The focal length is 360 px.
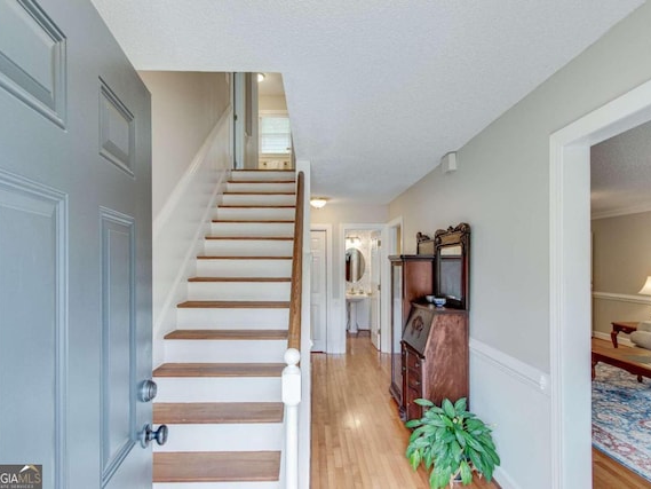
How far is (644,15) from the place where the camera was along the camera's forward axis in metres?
1.23

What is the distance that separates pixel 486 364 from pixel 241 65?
7.76 ft

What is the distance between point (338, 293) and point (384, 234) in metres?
1.22

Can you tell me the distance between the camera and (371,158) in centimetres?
318

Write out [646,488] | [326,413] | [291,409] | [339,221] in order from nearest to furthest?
[291,409], [646,488], [326,413], [339,221]

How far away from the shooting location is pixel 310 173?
3.61 meters

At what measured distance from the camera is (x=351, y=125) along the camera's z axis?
7.87 ft

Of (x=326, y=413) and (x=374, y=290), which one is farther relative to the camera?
(x=374, y=290)

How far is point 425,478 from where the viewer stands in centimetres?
240

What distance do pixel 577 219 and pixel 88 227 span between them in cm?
189

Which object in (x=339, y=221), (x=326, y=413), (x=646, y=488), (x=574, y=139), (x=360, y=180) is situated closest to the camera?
(x=574, y=139)

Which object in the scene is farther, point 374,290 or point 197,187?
point 374,290

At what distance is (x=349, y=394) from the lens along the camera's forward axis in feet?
12.7

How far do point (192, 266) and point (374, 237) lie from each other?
445 cm

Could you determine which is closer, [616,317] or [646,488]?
[646,488]

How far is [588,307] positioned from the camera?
1639mm

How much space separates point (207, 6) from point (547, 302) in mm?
1967

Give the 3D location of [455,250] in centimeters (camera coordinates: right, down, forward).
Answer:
(107, 5, 292)

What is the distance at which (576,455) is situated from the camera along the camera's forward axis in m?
1.63

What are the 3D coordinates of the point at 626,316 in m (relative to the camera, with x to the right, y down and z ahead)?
(5.13, 1.23, 5.98)

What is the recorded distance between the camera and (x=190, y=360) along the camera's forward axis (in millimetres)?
2343

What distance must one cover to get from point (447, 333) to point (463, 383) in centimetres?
39

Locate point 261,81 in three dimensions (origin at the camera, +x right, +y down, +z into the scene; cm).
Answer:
(-117, -298, 663)
